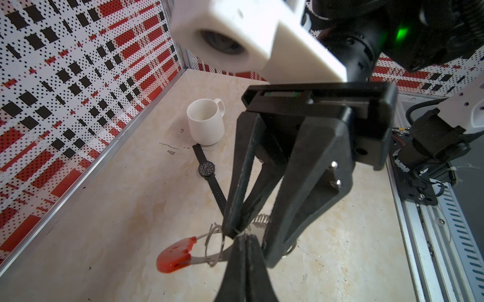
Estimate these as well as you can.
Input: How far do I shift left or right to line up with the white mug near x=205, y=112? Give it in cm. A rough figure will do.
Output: Left by 10 centimeters
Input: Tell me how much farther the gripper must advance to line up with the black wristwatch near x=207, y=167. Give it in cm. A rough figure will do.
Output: 30 centimeters
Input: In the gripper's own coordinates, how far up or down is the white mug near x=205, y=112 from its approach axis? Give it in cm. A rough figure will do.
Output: Down by 4 centimeters
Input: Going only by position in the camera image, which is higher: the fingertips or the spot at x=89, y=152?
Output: The spot at x=89, y=152
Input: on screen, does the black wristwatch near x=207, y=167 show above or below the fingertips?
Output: Above
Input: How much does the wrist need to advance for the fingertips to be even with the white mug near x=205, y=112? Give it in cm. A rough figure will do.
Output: 40 centimeters
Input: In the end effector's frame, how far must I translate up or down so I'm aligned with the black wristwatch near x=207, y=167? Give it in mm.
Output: Down by 142 millimeters
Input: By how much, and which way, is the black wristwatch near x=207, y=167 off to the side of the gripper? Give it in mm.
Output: Left by 91 millimeters
